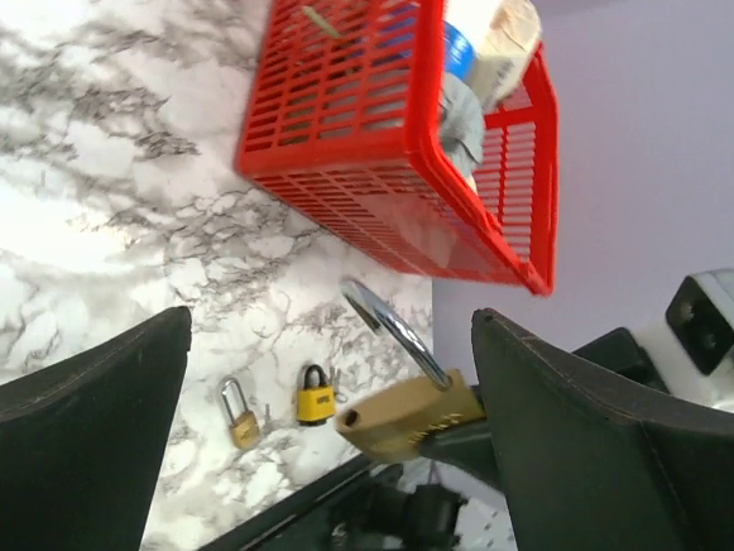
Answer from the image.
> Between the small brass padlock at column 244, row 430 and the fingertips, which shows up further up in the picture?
the fingertips
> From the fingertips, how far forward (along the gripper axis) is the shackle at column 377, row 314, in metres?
0.029m
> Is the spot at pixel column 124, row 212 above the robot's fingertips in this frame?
yes
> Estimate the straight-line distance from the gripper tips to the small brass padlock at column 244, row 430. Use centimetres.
40.1cm
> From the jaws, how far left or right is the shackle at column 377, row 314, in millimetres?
right: 17mm
